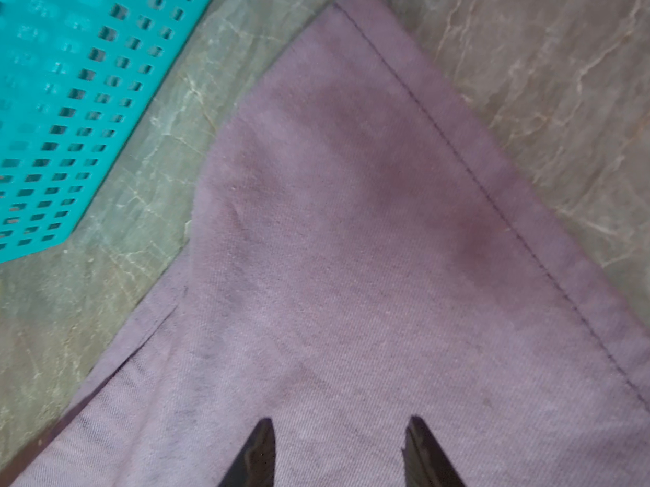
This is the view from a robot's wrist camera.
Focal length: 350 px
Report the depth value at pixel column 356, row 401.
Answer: 15.9 centimetres
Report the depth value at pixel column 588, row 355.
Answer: 12.0 centimetres
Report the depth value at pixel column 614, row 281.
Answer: 11.6 centimetres
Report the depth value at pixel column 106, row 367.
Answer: 24.2 centimetres
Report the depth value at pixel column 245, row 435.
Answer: 18.7 centimetres
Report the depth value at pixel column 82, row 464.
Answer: 25.7 centimetres
